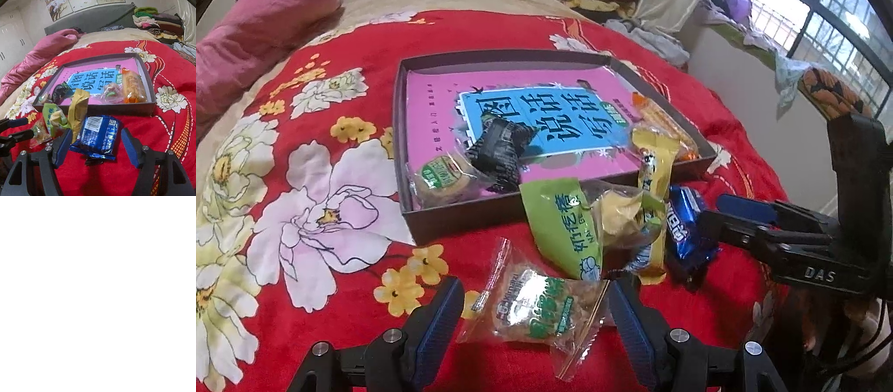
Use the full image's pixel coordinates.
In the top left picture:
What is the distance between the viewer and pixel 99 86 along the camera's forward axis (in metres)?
0.23

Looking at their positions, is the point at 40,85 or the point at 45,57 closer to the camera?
the point at 40,85

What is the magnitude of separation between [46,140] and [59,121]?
6.5cm

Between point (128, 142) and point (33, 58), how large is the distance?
0.86m

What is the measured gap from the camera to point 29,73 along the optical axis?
600mm

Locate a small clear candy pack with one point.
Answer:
(112, 94)

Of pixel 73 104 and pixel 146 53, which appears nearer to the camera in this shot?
pixel 73 104

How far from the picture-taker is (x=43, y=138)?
15.3 cm

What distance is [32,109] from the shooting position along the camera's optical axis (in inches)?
9.13

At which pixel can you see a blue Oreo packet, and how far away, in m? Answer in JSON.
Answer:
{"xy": [98, 135], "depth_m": 0.124}

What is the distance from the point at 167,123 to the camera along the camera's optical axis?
0.391ft

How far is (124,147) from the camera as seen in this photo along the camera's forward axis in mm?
124

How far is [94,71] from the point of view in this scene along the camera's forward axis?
29.5 cm

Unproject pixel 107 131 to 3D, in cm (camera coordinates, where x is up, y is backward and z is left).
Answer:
(-4.9, -12.8, -1.3)

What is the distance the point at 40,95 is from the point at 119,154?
269 millimetres

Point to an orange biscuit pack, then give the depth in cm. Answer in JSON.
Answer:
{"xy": [133, 87], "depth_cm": 16.0}

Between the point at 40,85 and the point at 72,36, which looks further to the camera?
the point at 72,36

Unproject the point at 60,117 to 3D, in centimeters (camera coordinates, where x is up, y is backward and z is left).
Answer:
(-3.2, -14.5, 6.4)

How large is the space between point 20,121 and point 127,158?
0.790 ft

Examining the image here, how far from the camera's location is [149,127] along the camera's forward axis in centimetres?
12.7
